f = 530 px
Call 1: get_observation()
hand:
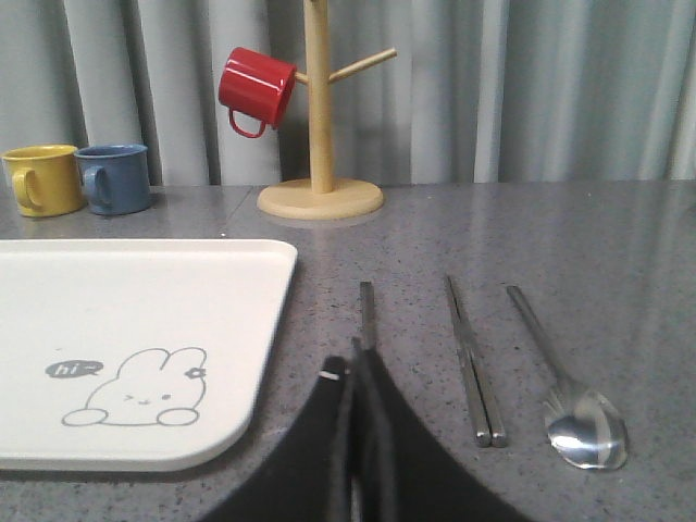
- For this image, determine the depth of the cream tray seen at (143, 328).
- The z-distance from the camera to the cream tray seen at (143, 328) is 354mm.
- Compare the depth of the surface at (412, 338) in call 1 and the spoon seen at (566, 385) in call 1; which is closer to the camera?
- Depth-wise, of the surface at (412, 338) in call 1 and the spoon seen at (566, 385) in call 1, the nearer is the spoon seen at (566, 385) in call 1.
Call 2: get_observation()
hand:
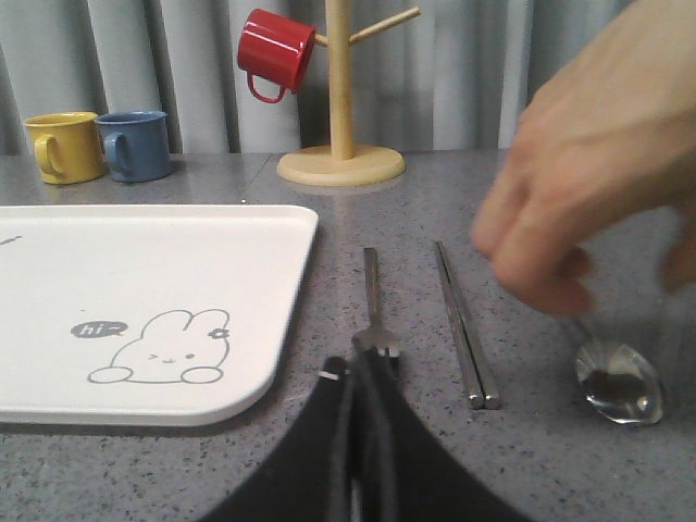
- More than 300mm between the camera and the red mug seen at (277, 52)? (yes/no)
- Yes.
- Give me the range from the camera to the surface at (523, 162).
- Measured from the camera, the surface at (523, 162) is 197mm away.
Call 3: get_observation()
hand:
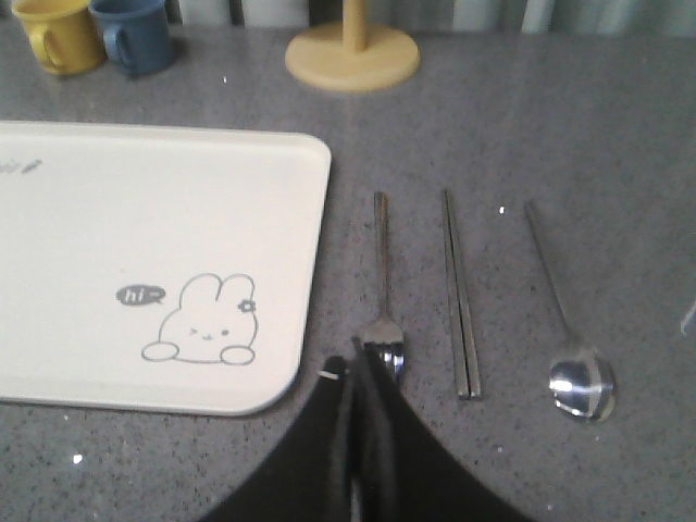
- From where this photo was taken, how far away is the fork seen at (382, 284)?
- In this image, the depth of the fork seen at (382, 284) is roughly 363mm.
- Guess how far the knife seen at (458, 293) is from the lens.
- From the look of it, the knife seen at (458, 293) is 355mm from the camera.
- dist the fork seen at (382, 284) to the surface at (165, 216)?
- The vector from the fork seen at (382, 284) to the surface at (165, 216) has a length of 175mm.
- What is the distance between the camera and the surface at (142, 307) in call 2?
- Seen from the camera, the surface at (142, 307) in call 2 lies at a depth of 334mm.
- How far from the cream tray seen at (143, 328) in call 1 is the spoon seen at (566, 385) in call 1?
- distance from the spoon seen at (566, 385) in call 1 to the cream tray seen at (143, 328) in call 1 is roughly 261mm
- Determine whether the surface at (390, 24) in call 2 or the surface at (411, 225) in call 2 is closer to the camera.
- Between the surface at (390, 24) in call 2 and the surface at (411, 225) in call 2, the one closer to the camera is the surface at (411, 225) in call 2.
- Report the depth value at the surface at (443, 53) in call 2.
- The distance from the camera to the surface at (443, 53) in call 2 comes out to 650mm.
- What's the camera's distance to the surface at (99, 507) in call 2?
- The image puts the surface at (99, 507) in call 2 at a depth of 200mm.
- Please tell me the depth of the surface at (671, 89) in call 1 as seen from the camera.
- In camera coordinates, the surface at (671, 89) in call 1 has a depth of 663mm.
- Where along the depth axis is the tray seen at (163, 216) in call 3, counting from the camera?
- The tray seen at (163, 216) in call 3 is at a depth of 409mm.
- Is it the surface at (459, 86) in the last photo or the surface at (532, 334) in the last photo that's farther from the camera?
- For the surface at (459, 86) in the last photo versus the surface at (532, 334) in the last photo, the deeper object is the surface at (459, 86) in the last photo.
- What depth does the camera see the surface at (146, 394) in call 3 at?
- From the lens, the surface at (146, 394) in call 3 is about 304mm away.
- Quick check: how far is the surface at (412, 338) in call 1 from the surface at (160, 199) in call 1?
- The distance from the surface at (412, 338) in call 1 to the surface at (160, 199) in call 1 is 432mm.
